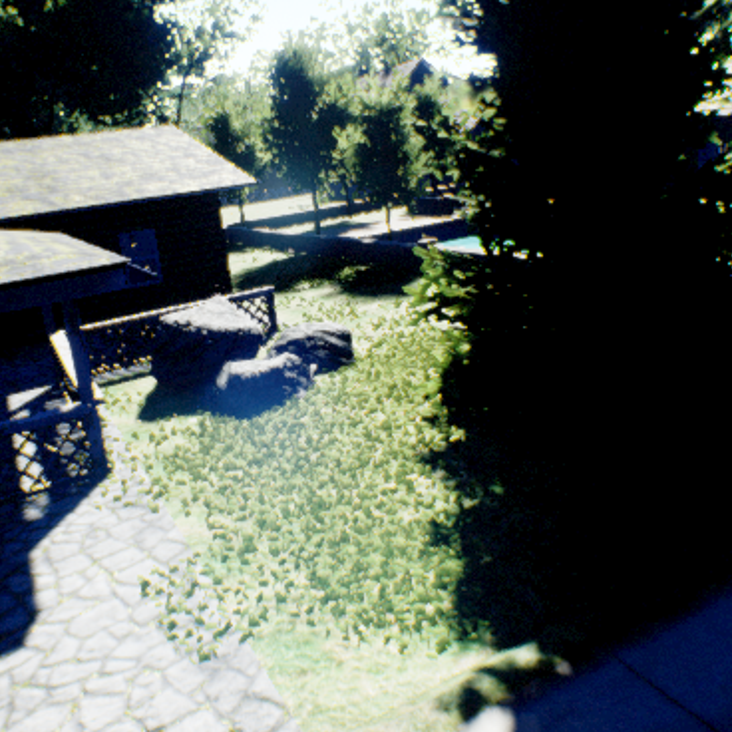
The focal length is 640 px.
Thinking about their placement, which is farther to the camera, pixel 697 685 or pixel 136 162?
pixel 136 162

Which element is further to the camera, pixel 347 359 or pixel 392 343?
pixel 392 343

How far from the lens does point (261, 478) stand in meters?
8.23

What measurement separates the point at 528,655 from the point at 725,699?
1214mm

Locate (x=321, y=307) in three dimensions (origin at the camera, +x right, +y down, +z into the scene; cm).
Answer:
(-125, -157, 1657)

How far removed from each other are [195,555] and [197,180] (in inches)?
497

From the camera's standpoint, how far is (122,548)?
6.97 metres

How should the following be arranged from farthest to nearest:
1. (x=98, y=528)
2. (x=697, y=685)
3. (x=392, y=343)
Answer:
(x=392, y=343) → (x=98, y=528) → (x=697, y=685)

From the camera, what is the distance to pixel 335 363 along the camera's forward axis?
39.8 ft

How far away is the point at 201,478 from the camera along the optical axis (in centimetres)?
830

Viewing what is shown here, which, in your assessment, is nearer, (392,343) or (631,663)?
(631,663)

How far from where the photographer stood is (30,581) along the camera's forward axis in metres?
6.49

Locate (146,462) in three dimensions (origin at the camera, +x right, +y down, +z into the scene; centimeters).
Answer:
(-315, 135, 888)

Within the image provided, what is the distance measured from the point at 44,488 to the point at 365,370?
570 cm

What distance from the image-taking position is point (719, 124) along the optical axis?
104 feet

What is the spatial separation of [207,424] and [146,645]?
4.76 metres

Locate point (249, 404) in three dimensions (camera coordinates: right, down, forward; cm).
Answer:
(-196, 61, 1041)

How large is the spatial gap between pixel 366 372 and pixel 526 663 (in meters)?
6.90

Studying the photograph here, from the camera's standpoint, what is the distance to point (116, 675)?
208 inches

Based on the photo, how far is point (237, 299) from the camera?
1423cm

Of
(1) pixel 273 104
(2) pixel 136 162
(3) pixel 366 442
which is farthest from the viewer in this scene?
(1) pixel 273 104

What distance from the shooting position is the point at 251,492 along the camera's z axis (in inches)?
310

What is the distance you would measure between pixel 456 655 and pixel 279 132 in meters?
24.7
